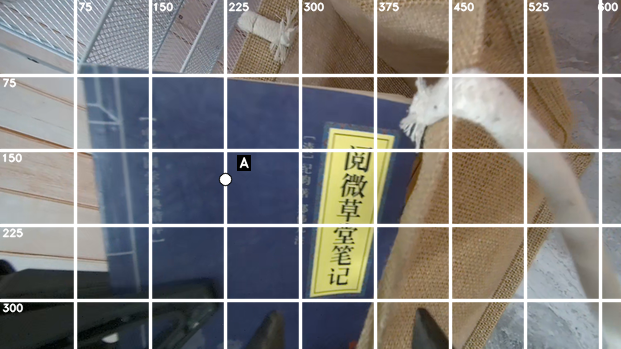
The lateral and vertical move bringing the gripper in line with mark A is 5 centimetres to the left and 3 centimetres up.
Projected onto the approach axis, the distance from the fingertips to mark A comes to 4 centimetres.
